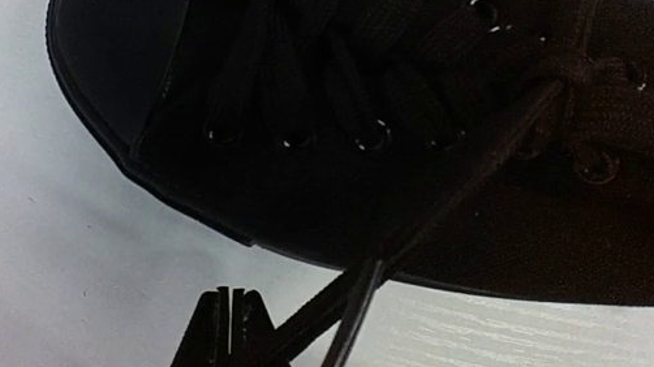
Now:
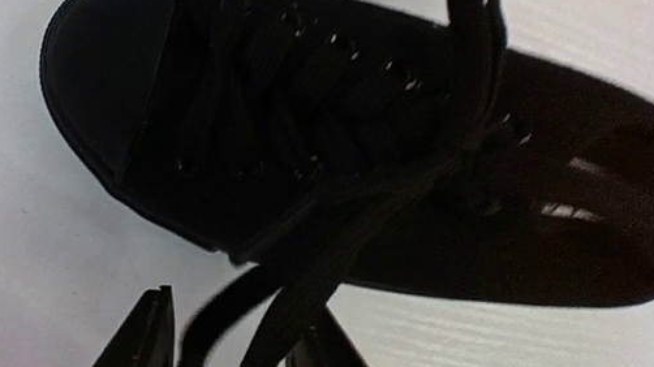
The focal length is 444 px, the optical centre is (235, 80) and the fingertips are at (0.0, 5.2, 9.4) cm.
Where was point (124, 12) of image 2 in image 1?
out of view
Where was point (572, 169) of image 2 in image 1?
out of view
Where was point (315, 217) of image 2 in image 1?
[384, 195]
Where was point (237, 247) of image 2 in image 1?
[280, 238]
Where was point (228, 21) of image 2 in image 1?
out of view
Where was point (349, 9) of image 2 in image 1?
out of view
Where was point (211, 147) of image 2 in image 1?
[251, 110]
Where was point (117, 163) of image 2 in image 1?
[133, 134]
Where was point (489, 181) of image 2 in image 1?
[602, 131]
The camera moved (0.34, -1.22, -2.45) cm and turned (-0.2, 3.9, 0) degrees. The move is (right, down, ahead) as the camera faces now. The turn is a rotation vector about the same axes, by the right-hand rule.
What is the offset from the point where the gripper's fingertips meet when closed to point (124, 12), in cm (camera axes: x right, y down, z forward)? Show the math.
Same point in image 1: out of view, so can't triangulate
Depth ≈ 13.6 cm
Right of the camera = (x - centre x) · depth / focal length = (124 - 235) · 13.6 / 444 = -3.4 cm
Down from the camera = (y - centre y) · depth / focal length = (12 - 80) · 13.6 / 444 = -2.1 cm
Offset = (right, down, depth) - fingertips = (-3.4, -2.1, 13.6) - (0.0, 5.2, 9.4) = (-3.4, -7.3, 4.2) cm
Between the fingers? no
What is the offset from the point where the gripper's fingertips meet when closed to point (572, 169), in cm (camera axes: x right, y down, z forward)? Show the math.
Same point in image 1: out of view, so can't triangulate
Depth ≈ 8.4 cm
Right of the camera ≈ 8.1 cm
Down from the camera ≈ 2.2 cm
Offset = (right, down, depth) - fingertips = (8.1, 2.2, 8.4) - (0.0, 5.2, 9.4) = (8.1, -3.0, -1.0) cm
Between the fingers? no
